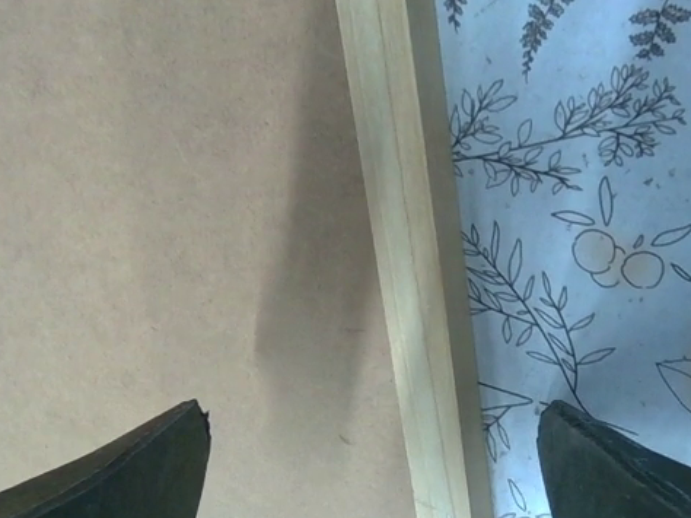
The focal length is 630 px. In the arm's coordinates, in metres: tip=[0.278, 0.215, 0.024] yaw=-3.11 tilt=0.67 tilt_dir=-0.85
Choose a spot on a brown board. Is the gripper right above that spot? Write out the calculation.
Brown board: at (61, 242)
Spot straight below the gripper: (396, 391)
Offset right in the image ≈ -0.113 m
Offset up in the image ≈ 0.029 m
Image right, in the arm's axes = (cos(yaw), sin(yaw)) = (cos(-3.11), sin(-3.11)) = (-1.000, -0.032)
Image up, in the arm's axes = (-sin(yaw), cos(yaw)) = (0.032, -1.000)
Move = offset right * image right + offset up * image up = -0.113 * (-1.000, -0.032) + 0.029 * (0.032, -1.000) = (0.114, -0.025) m
Target = tip + move = (0.278, 0.215) + (0.114, -0.025) = (0.392, 0.190) m
Distance to move = sqrt(0.114^2 + (-0.025)^2) = 0.117 m
Lined up (within 0.02 m)? 0.117 >= 0.02, so no
